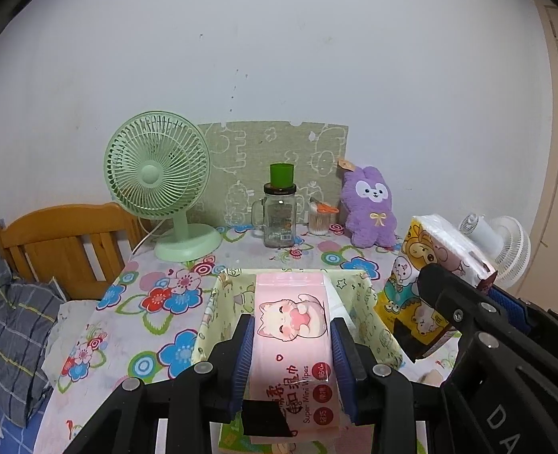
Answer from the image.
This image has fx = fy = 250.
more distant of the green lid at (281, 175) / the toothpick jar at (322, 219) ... The toothpick jar.
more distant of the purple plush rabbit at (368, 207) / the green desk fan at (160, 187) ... The purple plush rabbit.
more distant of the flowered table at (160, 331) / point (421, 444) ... The flowered table at (160, 331).
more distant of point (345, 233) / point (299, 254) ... Point (345, 233).
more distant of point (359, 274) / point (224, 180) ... Point (224, 180).
